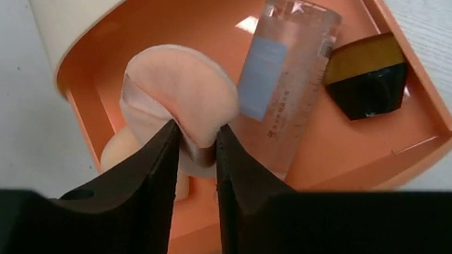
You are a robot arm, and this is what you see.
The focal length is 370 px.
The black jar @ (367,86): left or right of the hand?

right

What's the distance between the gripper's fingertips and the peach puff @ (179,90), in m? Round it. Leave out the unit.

0.02

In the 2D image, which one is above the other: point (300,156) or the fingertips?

the fingertips

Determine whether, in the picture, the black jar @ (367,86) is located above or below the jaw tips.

above

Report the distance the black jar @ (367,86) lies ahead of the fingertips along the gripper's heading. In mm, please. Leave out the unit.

33

